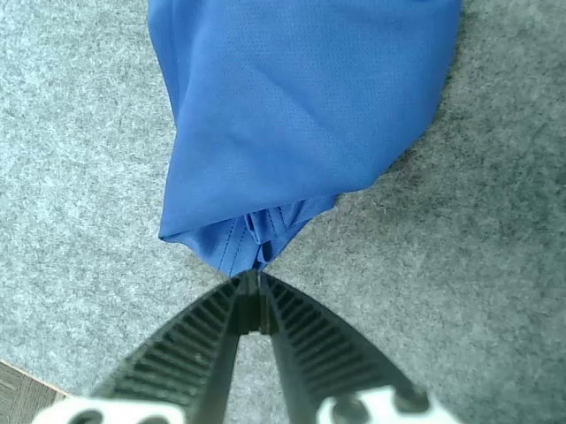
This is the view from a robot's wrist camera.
Who is nearer to the camera, the point at column 126, row 150 or the blue shirt near column 302, row 116?

blue shirt near column 302, row 116

Find which of the point at column 512, row 253 and the point at column 393, row 115 lies farther from the camera.

point at column 512, row 253

Which is the closer of the two, the point at column 142, row 385 or the point at column 541, row 53?

point at column 142, row 385

How far is it from the point at column 327, row 300 over to the blue shirt near column 302, row 116? Give it in centimetres. A rough figure will do. Leave out the unit.

11

Is the point at column 333, row 326 less than 7cm out from the lens?

No

What is the depth value of the point at column 327, row 300? Give it in centimetres. A rough figure will do. Leave out the unit.

23

Please determine how far apart the point at column 512, row 253 and the point at column 393, row 115 are. Give it in centimetres. A rough figure will do. Leave out the unit.

10

Based on this photo, what's the distance between the point at column 142, row 385 and the point at column 333, row 326? Give it in centimetres. A rough figure will do. Leave out the unit.

5

